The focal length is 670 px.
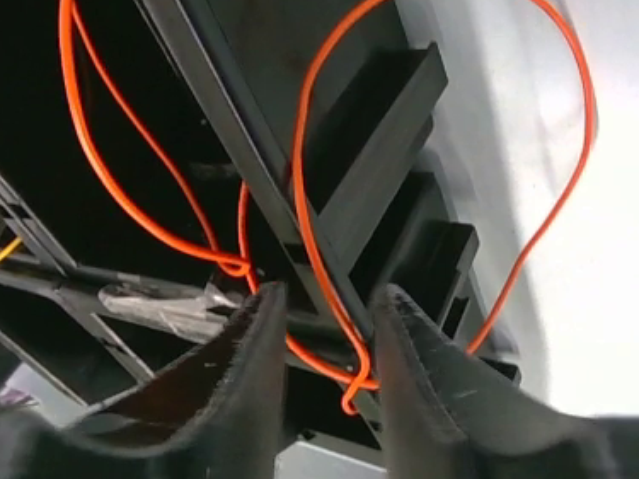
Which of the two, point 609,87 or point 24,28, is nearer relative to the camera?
point 609,87

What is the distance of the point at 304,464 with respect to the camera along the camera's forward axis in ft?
1.751

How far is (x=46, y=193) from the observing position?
211mm

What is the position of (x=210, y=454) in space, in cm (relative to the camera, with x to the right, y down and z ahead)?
(-1.1, 2.1, 6.6)

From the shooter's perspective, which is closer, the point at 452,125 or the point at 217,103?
the point at 217,103

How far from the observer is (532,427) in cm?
7.1

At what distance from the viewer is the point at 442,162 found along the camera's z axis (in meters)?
0.220

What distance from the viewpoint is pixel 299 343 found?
0.575 ft

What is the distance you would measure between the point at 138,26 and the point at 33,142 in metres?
0.056

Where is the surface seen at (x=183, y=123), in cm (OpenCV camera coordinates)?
(-5.2, -4.4, 25.3)

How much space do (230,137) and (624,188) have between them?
0.126 metres

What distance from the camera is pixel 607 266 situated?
0.220 meters

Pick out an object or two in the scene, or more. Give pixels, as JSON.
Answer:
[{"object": "orange-red cable", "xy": [587, 96]}]

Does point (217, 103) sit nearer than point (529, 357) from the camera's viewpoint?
Yes

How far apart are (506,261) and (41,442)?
221 mm

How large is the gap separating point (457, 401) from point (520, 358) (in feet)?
0.711

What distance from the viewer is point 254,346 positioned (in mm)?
106

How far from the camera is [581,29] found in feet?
0.534
